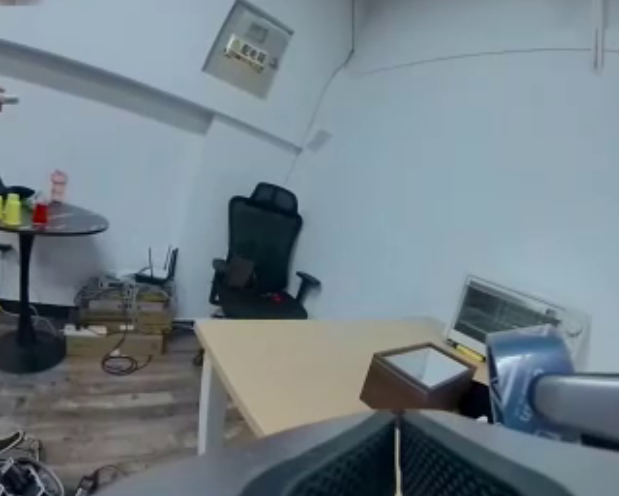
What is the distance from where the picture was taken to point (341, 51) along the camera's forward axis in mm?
2064

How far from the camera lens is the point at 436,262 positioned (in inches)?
48.30

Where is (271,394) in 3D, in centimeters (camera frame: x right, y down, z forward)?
(-7.0, 23.9, 46.2)

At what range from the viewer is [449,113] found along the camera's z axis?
4.211ft

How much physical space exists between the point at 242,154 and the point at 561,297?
1974 mm

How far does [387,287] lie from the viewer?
1427 millimetres

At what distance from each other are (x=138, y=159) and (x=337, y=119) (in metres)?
1.309

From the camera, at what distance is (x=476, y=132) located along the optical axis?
115.0 cm

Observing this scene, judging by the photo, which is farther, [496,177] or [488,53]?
[488,53]

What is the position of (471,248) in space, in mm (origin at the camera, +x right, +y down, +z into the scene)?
(673, 0, 1100)

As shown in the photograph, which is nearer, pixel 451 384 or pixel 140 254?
pixel 451 384

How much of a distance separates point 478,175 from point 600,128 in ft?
1.792

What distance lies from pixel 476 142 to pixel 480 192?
0.832 ft

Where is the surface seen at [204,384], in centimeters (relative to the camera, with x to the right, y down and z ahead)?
(-26.2, 31.7, 66.9)

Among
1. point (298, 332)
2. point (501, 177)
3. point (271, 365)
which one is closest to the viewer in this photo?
point (271, 365)

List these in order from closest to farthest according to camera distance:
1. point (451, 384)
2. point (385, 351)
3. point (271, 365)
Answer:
point (451, 384), point (385, 351), point (271, 365)

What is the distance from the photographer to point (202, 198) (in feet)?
6.352

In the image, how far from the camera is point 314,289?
6.214 feet

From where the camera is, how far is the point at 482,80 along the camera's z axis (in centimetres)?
115.7

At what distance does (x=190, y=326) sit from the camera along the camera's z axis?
6.793ft

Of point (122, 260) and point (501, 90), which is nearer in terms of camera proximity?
point (501, 90)

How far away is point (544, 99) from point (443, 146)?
0.515 meters

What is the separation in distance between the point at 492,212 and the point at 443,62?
94.9 cm
